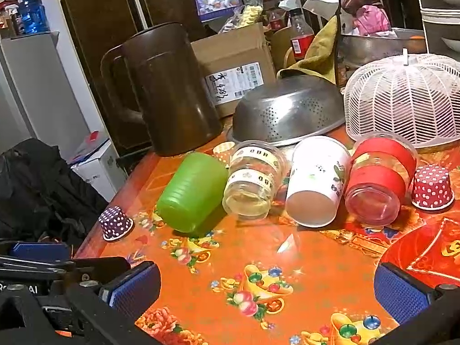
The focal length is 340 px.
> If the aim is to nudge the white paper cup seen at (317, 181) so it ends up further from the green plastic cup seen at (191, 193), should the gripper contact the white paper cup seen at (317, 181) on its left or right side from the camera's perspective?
left
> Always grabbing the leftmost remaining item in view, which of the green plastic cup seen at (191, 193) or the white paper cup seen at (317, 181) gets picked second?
the white paper cup
